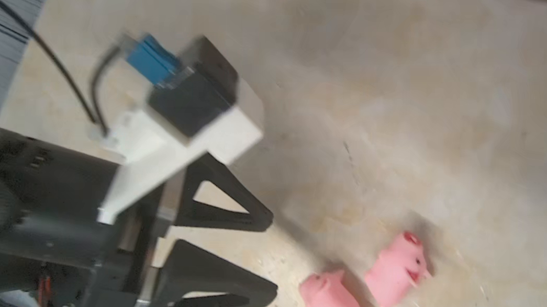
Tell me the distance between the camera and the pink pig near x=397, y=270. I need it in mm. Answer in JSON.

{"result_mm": 221}

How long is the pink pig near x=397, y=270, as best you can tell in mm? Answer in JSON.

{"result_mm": 44}

